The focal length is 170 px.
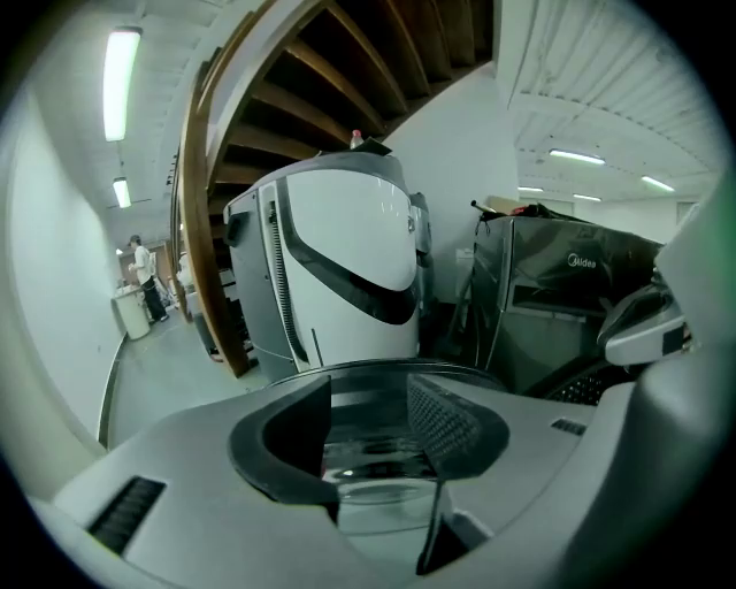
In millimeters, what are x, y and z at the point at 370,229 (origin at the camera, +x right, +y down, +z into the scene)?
(4, -152, 401)

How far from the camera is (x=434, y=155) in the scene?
1.301m

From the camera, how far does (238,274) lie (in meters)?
0.561

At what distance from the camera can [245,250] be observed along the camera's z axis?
0.504 metres

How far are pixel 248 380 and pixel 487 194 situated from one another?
244.1 cm

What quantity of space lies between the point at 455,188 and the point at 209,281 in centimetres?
203.0

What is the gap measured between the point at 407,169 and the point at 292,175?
1469 mm

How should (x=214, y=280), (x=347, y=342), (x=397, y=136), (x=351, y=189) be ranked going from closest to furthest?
(x=351, y=189) → (x=347, y=342) → (x=214, y=280) → (x=397, y=136)

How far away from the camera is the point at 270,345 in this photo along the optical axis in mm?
602

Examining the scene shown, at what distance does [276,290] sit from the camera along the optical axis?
487 mm

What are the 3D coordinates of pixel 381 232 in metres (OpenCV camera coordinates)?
(0.029, -0.146, 0.408)

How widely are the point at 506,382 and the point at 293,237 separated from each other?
0.569m

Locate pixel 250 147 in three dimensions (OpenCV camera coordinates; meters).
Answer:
(-0.733, -0.897, 0.760)

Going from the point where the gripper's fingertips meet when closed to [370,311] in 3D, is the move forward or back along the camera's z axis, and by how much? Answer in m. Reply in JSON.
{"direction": "forward", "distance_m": 0.330}

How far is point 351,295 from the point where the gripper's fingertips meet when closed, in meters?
0.325

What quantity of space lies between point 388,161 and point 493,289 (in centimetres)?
45.6

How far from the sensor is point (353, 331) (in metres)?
0.460

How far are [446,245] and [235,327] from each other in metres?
1.864

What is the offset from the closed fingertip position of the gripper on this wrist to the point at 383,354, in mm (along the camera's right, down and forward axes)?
(34, 126, 375)

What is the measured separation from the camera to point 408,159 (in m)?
1.394

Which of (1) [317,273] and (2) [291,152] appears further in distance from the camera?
(2) [291,152]

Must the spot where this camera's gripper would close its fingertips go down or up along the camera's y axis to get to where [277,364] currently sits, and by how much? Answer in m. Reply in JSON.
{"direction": "down", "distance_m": 0.234}

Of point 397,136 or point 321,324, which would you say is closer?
point 321,324

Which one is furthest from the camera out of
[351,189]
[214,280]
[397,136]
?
[397,136]

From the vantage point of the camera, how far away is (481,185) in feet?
4.086

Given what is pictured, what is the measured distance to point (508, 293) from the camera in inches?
8.54

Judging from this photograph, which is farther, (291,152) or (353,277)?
(291,152)
